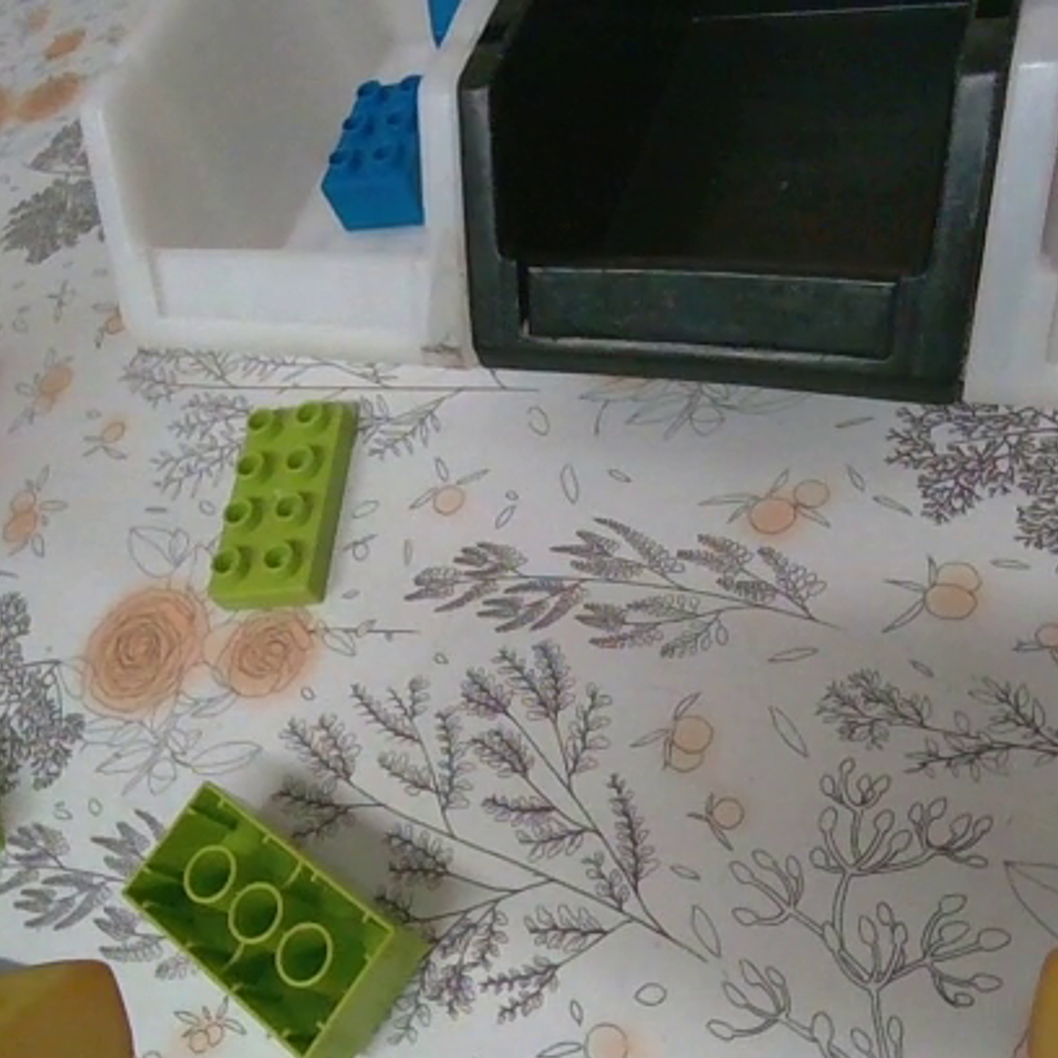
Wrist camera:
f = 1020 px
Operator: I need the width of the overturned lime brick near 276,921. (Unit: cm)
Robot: I'd put it at 3.1cm.
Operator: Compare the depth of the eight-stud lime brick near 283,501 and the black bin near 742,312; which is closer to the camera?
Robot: The black bin.
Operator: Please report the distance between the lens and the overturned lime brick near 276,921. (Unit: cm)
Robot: 21.7cm or so.
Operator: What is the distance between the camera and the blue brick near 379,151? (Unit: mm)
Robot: 321mm from the camera.
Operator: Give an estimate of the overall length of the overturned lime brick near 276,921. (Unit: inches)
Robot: Roughly 2.6in at its longest.
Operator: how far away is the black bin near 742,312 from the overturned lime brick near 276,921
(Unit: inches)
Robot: It comes to 6.8in.
